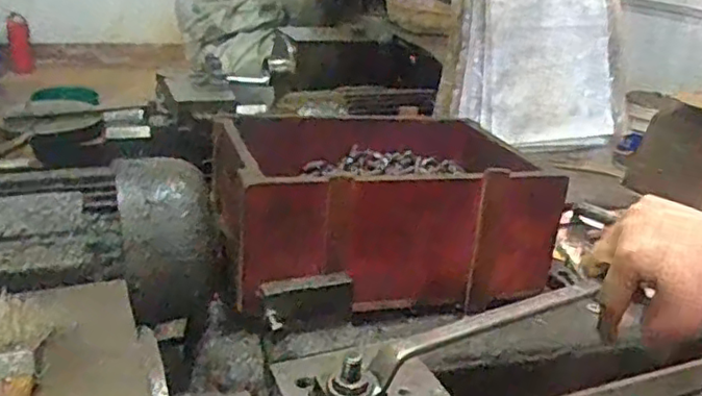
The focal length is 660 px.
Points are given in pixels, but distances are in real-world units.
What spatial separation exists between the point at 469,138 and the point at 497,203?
193 mm

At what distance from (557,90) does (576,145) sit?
9.8 centimetres

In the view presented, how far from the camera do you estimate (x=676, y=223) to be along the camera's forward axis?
436 mm

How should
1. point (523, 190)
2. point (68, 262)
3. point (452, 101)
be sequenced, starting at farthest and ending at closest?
1. point (452, 101)
2. point (523, 190)
3. point (68, 262)

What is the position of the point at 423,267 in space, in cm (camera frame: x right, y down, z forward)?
(7.6, 7.2, 68.6)

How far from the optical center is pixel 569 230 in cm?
96.9

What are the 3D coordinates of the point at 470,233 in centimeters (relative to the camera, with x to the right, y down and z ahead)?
(12.5, 3.8, 68.7)

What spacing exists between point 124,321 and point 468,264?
0.420 meters

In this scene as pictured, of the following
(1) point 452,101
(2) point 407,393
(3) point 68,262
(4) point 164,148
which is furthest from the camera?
(4) point 164,148

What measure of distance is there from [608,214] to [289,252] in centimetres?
57.4

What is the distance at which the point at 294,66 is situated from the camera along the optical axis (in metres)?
1.373

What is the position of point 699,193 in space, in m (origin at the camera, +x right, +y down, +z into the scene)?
(1.119, -0.015, 2.111)

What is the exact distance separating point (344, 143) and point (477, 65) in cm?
24.8

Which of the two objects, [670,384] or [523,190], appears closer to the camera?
[670,384]

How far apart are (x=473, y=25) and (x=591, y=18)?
0.200 meters

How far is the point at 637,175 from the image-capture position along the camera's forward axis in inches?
89.90

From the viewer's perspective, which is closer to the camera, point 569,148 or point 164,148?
point 569,148

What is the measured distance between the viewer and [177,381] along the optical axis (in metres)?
0.615

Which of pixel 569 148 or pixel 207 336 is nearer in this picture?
pixel 207 336

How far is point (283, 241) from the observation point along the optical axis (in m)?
0.650

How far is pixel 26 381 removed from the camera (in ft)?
0.962

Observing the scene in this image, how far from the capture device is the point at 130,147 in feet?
4.341

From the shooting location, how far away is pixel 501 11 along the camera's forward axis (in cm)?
98.1
